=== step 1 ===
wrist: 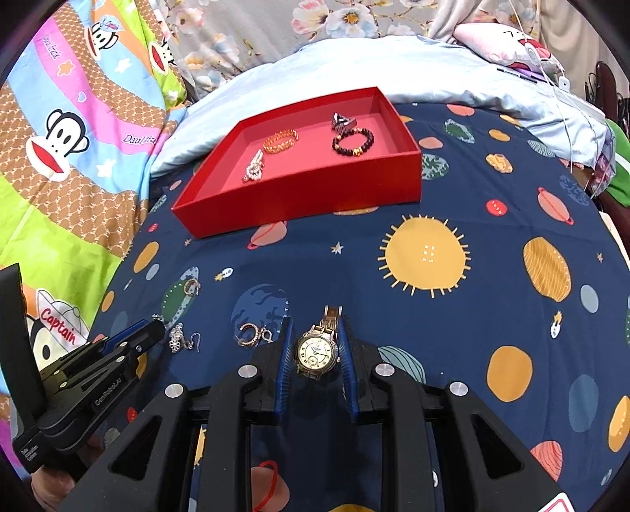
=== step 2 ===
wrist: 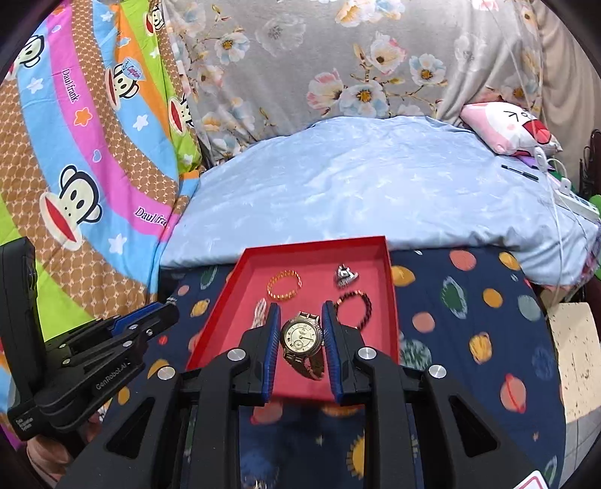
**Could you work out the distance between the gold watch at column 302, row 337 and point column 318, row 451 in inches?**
about 7.0 inches

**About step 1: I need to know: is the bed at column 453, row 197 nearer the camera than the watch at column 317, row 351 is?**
no

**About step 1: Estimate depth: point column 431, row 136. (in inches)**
about 10.1 inches

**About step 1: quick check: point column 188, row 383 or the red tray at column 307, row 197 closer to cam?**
point column 188, row 383

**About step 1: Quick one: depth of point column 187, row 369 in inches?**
about 6.6 inches

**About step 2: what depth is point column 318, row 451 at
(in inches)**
about 7.0 inches

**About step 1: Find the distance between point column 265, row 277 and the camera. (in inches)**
about 7.8 inches

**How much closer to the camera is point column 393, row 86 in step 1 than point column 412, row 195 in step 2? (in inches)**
4.5 inches

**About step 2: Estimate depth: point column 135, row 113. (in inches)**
about 22.3 inches

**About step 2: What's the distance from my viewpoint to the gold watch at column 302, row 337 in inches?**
about 4.3 inches

